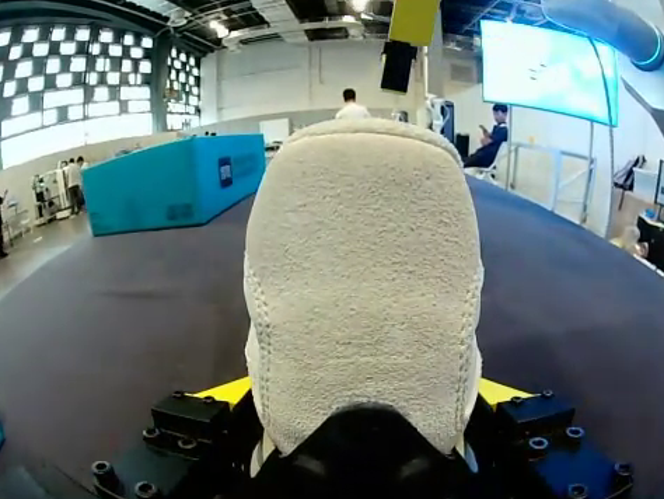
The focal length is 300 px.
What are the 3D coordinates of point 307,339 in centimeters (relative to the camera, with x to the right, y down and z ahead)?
(-0.5, 1.9, 6.1)

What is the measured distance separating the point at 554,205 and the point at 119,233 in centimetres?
361.4

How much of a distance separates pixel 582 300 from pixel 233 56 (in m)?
7.818

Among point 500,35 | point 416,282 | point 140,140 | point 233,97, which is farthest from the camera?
point 233,97

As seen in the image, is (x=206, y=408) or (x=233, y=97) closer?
(x=206, y=408)

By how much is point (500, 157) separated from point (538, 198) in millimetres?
861

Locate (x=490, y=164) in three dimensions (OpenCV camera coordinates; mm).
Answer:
(1873, -1050, 3086)

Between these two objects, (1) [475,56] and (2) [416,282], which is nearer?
(2) [416,282]

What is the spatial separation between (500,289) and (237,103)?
24.311 feet

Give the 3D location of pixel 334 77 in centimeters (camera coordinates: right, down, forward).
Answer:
(-4.9, -388.7, 591.8)

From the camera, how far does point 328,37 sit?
18.114 feet

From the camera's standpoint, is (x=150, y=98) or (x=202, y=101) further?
(x=202, y=101)

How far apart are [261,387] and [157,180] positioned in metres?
0.468

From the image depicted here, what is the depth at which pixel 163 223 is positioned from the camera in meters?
0.444

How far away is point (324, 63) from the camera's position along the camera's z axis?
582.7cm

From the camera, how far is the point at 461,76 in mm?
4518

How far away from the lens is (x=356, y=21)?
4712mm

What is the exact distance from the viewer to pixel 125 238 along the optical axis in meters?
0.423

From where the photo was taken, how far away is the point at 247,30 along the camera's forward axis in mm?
5035

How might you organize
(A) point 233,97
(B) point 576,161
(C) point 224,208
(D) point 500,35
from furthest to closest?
(A) point 233,97, (B) point 576,161, (D) point 500,35, (C) point 224,208

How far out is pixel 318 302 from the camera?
6.1 cm

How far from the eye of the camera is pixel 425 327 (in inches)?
2.32

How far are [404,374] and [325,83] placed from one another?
7.045 metres
